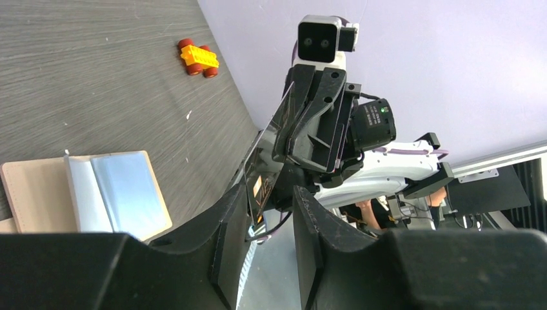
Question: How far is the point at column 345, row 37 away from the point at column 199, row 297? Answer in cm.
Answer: approx. 28.8 cm

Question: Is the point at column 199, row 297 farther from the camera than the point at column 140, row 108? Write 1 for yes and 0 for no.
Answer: 0

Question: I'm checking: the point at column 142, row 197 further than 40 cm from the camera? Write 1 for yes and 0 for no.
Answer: 0

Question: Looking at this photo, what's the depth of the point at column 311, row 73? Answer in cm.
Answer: approx. 27.5 cm

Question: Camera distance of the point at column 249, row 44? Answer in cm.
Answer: approx. 71.8 cm

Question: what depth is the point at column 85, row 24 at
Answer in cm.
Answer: approx. 33.1 cm

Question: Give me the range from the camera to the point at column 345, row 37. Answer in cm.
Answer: approx. 28.7 cm

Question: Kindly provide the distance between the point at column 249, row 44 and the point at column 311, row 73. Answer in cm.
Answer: approx. 49.8 cm

